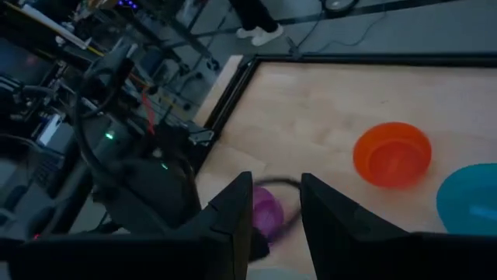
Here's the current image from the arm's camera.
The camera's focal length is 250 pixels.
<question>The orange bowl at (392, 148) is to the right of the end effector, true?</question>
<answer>Yes.</answer>
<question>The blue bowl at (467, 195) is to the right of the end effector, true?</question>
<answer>Yes.</answer>
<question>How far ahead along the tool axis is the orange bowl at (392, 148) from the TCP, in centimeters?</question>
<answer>33.1</answer>
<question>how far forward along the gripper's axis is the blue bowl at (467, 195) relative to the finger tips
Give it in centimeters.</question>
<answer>21.9</answer>
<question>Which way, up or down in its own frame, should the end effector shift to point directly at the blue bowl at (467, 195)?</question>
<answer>down</answer>
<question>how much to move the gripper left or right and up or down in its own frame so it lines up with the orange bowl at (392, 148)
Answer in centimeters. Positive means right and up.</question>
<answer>25.0, -11.9</answer>
